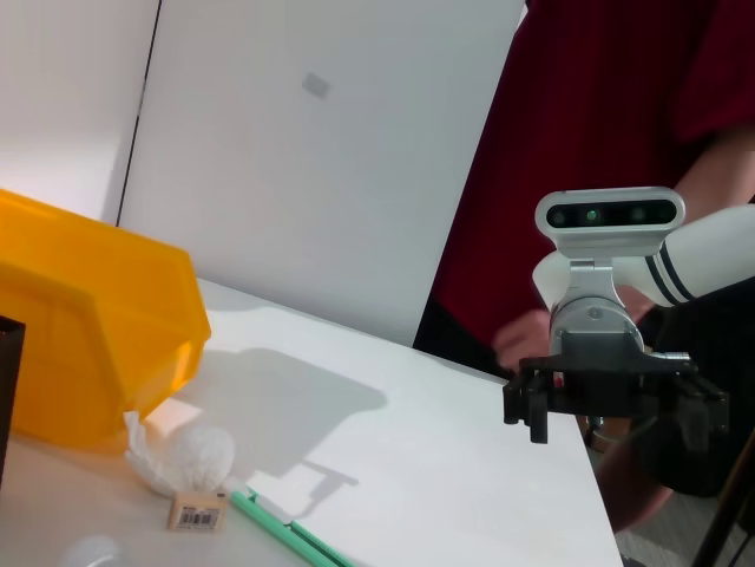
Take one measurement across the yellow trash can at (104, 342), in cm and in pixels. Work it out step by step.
Actual size ≈ 18.3 cm
Edge pixels: (104, 223), (104, 453)
Size in the image = 453 - 223 = 230 px
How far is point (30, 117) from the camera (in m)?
0.669
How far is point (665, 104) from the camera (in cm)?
78.8
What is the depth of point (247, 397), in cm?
63.8
